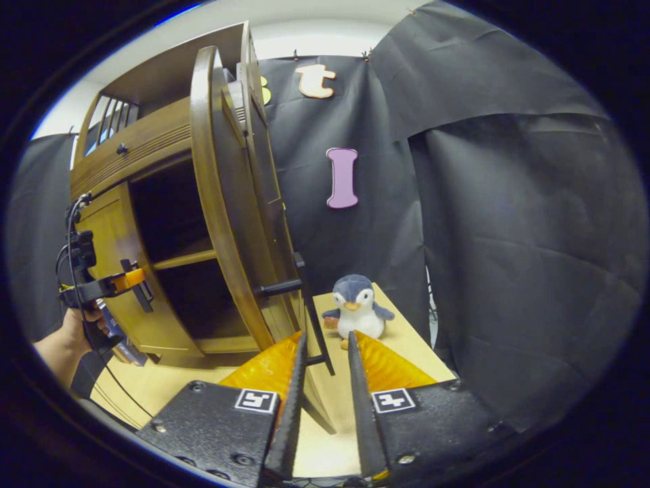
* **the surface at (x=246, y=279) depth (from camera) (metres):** 0.097
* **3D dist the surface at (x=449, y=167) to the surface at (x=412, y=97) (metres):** 0.358
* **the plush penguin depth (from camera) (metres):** 0.478
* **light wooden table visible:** Y
